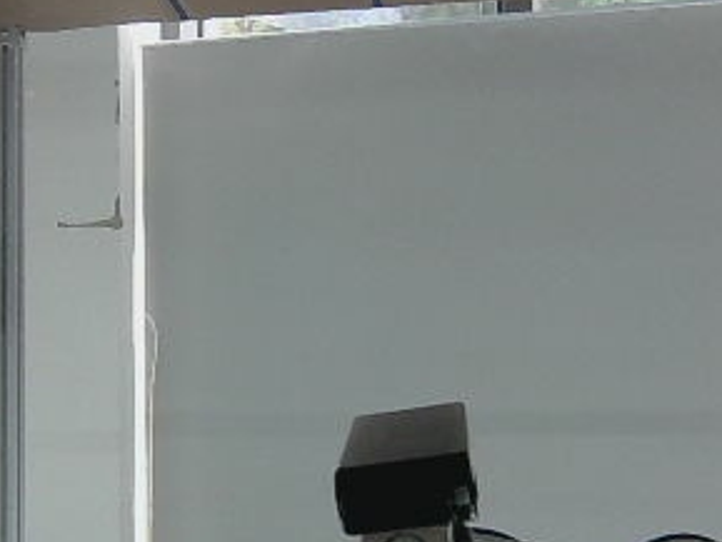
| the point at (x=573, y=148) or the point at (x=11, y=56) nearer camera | point at (x=11, y=56) |
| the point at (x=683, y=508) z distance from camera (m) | 2.47 |
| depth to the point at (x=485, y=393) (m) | 2.52 |
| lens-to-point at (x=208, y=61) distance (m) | 2.63 |
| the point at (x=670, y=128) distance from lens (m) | 2.56 |
